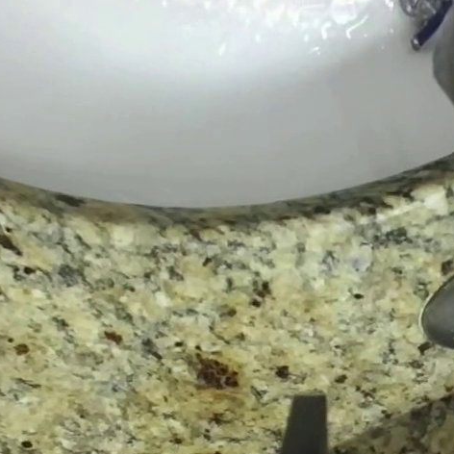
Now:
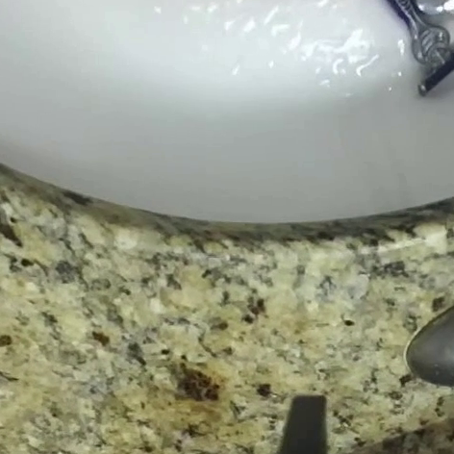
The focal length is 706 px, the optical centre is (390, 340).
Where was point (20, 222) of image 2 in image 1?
[16, 231]
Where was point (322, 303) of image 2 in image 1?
[328, 279]
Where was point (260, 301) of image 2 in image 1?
[264, 284]
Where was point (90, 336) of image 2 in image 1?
[103, 336]
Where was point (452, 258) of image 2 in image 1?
out of view
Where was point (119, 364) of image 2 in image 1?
[136, 360]
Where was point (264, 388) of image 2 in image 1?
[282, 370]
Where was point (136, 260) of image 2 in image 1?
[134, 256]
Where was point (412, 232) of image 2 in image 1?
[409, 196]
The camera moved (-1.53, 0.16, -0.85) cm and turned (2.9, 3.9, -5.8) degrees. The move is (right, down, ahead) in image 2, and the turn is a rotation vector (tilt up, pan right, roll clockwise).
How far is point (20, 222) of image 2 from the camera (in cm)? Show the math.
Match in image 1: (16, 231)
Lens distortion: small
With the camera's turn undone = (16, 231) rotated by (-2.9, -3.9, 5.8) degrees = (-33, 223)
Disparity in x = -33 - 20 = -53 px
Pixels from centre = -33 - 390 = -423 px
Depth = (focal length · move right - pixels from centre · move ahead) / disparity = (706 · (-1.53) - (-423) · (-0.85)) / (-53) = (-1080.18 - 359.55) / (-53) = -1439.73 / (-53) = 27.2 cm
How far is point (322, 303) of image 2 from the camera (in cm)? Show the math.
Match in image 1: (328, 279)
Lens distortion: small
With the camera's turn undone = (328, 279) rotated by (-2.9, -3.9, 5.8) degrees = (284, 306)
Disparity in x = 284 - 322 = -38 px
Pixels from centre = 284 - 390 = -106 px
Depth = (focal length · move right - pixels from centre · move ahead) / disparity = (706 · (-1.53) - (-106) · (-0.85)) / (-38) = (-1080.18 - 90.1) / (-38) = -1170.28 / (-38) = 30.8 cm
